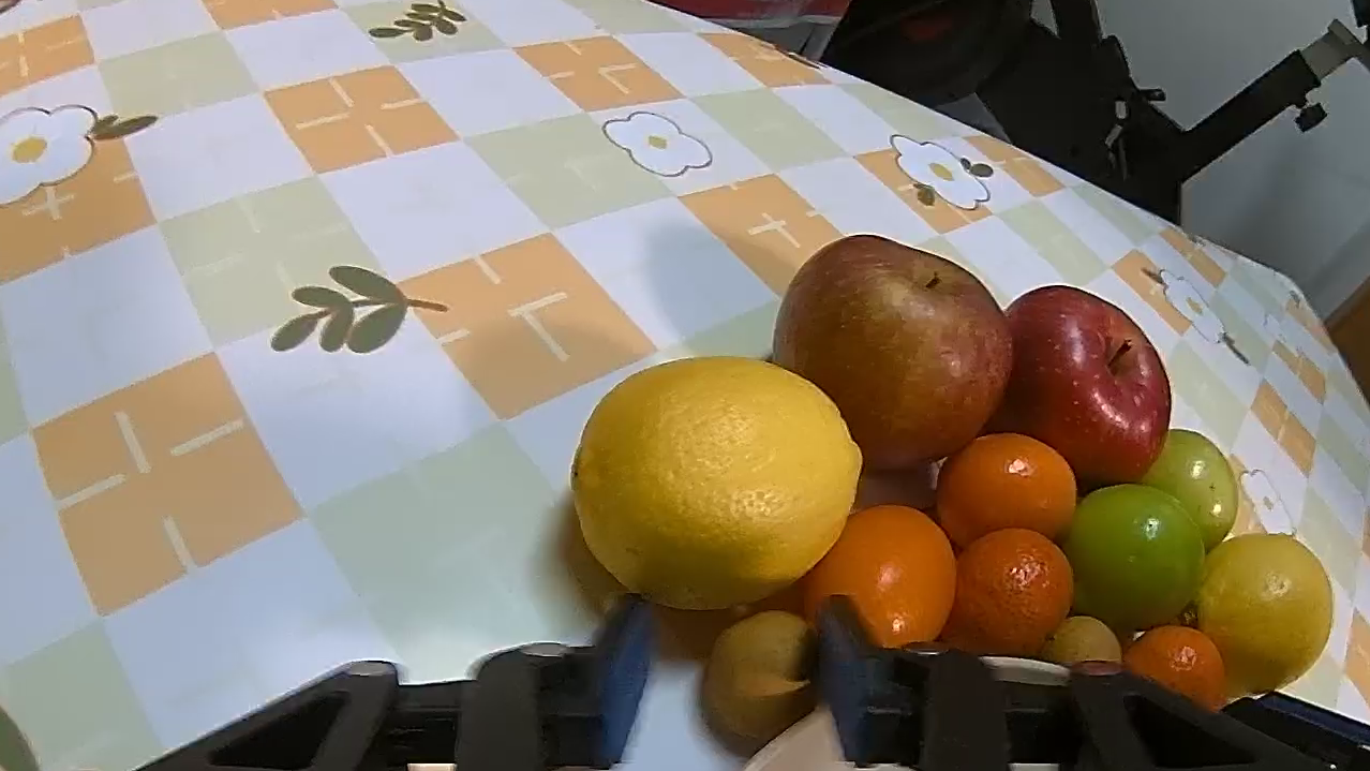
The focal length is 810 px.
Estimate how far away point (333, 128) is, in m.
0.239
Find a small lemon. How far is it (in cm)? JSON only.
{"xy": [713, 472], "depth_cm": 15.5}
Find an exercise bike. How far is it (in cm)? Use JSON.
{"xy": [939, 23], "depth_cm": 120.8}
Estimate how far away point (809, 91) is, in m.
0.382
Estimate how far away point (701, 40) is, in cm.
37.5
